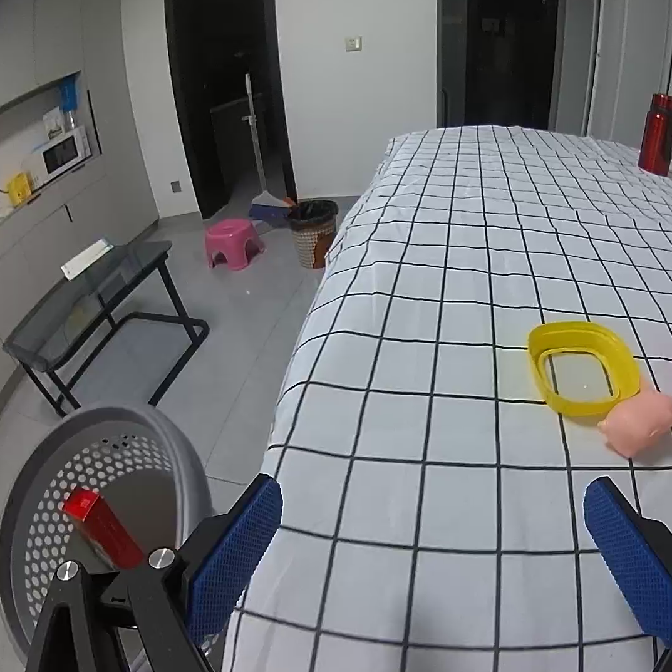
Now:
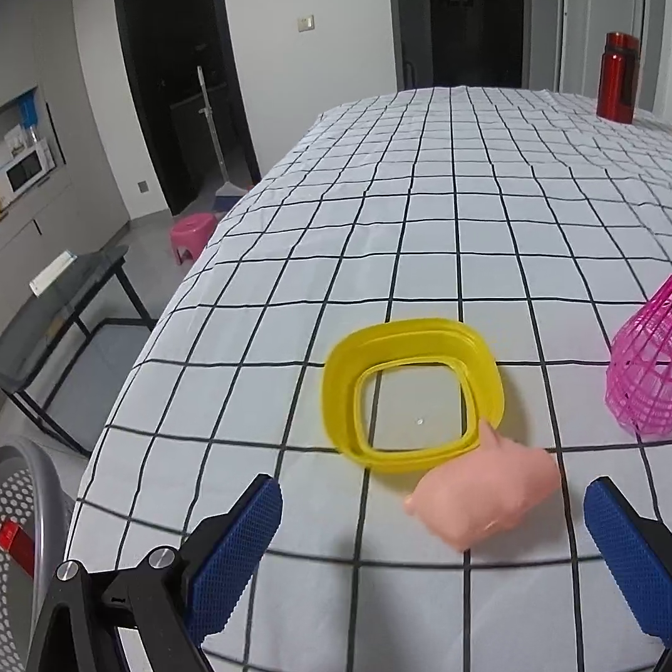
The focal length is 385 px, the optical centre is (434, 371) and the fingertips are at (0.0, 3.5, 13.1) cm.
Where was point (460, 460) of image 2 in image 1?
[631, 399]
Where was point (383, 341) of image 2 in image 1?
[554, 334]
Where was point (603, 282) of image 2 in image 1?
[671, 310]
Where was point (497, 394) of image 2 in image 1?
[633, 370]
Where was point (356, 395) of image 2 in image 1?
[541, 368]
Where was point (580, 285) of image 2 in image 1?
[657, 311]
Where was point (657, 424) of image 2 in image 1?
out of view
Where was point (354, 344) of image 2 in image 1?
[538, 334]
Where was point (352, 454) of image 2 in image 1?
[558, 400]
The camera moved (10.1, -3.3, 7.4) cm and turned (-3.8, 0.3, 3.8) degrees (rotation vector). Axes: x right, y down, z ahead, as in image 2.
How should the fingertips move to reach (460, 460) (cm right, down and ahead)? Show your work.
Match in image 1: (631, 399)
Lens distortion: too large to triangulate
Depth by eye ≈ 11.8 cm
Right of the camera = (x - centre x) * depth / focal length = (460 - 434) * 11.8 / 385 = 0.8 cm
Down from the camera = (y - centre y) * depth / focal length = (460 - 371) * 11.8 / 385 = 2.7 cm
Offset = (right, down, depth) - fingertips = (0.8, 2.7, 11.8) - (0.0, 3.5, 13.1) = (0.8, -0.8, -1.3) cm
Between the fingers? maybe
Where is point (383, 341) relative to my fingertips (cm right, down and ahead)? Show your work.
Match in image 1: (554, 334)
Lens distortion: small
Corrected for the turn = (554, 334) rotated by (3.8, -0.3, -3.8) degrees = (549, 300)
Disparity in x = 549 - 383 = 166 px
Pixels from centre = 549 - 434 = 115 px
Depth = (focal length * move right - pixels from centre * move ahead) / disparity = (385 * 10.1 - 115 * 7.4) / 166 = (3888.5 - 851) / 166 = 3037.5 / 166 = 18.3 cm
Right of the camera = (x - centre x) * depth / focal length = (383 - 434) * 18.3 / 385 = -2.4 cm
Down from the camera = (y - centre y) * depth / focal length = (341 - 371) * 18.3 / 385 = -1.4 cm
Offset = (right, down, depth) - fingertips = (-2.4, -1.4, 18.3) - (0.0, 3.5, 13.1) = (-2.4, -4.9, 5.2) cm
Between the fingers? no
